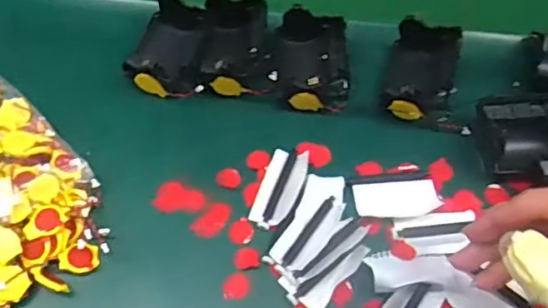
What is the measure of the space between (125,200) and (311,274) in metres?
0.134

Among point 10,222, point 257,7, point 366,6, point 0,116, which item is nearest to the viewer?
point 10,222

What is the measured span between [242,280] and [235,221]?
41 mm

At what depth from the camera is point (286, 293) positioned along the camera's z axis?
36.3 cm

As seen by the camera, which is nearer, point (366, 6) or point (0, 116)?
point (0, 116)

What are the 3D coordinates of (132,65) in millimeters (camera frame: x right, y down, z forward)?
(-99, -62, 406)

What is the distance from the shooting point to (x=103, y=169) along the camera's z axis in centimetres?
40.5

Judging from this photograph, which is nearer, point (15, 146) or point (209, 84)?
point (15, 146)

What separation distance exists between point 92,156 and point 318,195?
0.529ft

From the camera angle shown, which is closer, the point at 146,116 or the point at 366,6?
the point at 146,116

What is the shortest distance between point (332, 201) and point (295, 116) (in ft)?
0.247

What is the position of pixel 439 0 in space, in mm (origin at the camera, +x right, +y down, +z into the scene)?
(159, -148, 559)

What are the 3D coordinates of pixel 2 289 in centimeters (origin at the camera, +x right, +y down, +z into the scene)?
(-15.9, 7.9, 34.1)

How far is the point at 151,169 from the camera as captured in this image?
1.328 ft

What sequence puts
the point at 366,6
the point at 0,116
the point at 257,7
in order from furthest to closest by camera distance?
the point at 366,6 > the point at 257,7 > the point at 0,116

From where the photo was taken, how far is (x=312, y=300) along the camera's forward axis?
1.182 ft

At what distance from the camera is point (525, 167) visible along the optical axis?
395mm

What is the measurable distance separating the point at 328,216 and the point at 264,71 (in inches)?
4.61

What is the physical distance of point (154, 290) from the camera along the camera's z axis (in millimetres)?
362

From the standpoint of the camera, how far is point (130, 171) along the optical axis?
403 millimetres

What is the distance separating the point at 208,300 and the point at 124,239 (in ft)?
0.227

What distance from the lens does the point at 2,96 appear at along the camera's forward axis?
42.1 cm

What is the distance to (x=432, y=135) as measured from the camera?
421 millimetres
